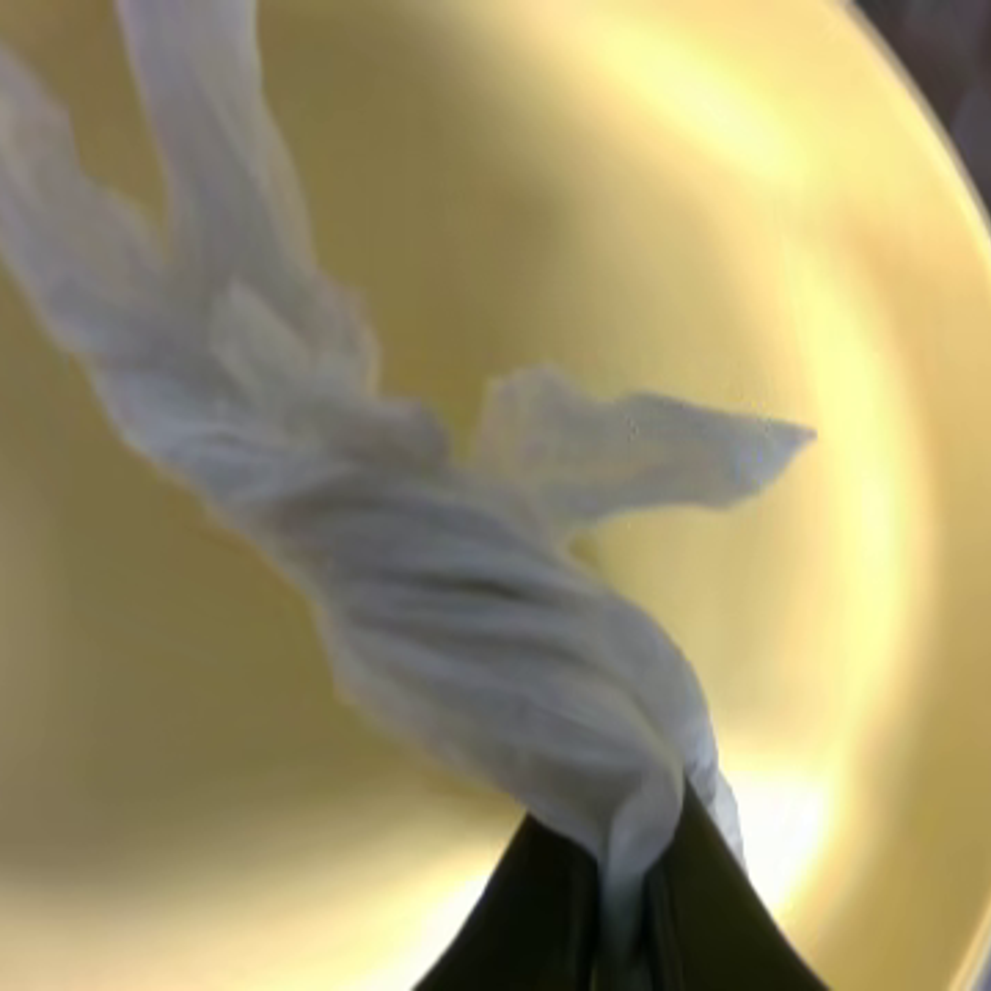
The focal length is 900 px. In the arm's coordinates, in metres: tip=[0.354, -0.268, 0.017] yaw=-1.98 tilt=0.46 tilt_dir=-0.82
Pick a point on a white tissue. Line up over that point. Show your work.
White tissue: pixel (251, 414)
Where the gripper would land: (568, 756)
Gap right in the image ≈ -0.037 m
Gap up in the image ≈ 0.043 m
Image right, in the arm's axes = (cos(yaw), sin(yaw)) = (cos(-1.98), sin(-1.98)) = (-0.398, -0.917)
Image up, in the arm's axes = (-sin(yaw), cos(yaw)) = (0.917, -0.398)
Move = gap right × image right + gap up × image up = -0.037 × (-0.398, -0.917) + 0.043 × (0.917, -0.398) = (0.054, 0.017) m
Goal = tip + move = (0.354, -0.268) + (0.054, 0.017) = (0.408, -0.251) m
Length of the move = √(0.054² + 0.017²) = 0.057 m
Already lined up (within 0.02 m)? 0.057 ≥ 0.02, so no
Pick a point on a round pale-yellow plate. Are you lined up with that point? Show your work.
Round pale-yellow plate: pixel (67, 796)
Where the gripper would land: (568, 756)
Gap right in the image ≈ -0.059 m
Gap up in the image ≈ -0.002 m
Image right, in the arm's axes = (cos(yaw), sin(yaw)) = (cos(-1.98), sin(-1.98)) = (-0.398, -0.917)
Image up, in the arm's axes = (-sin(yaw), cos(yaw)) = (0.917, -0.398)
Move = gap right × image right + gap up × image up = -0.059 × (-0.398, -0.917) + (-0.002) × (0.917, -0.398) = (0.022, 0.055) m
Goal = tip + move = (0.354, -0.268) + (0.022, 0.055) = (0.376, -0.213) m
Length of the move = √(0.022² + 0.055²) = 0.059 m
Lined up (within 0.02 m)? 0.059 ≥ 0.02, so no
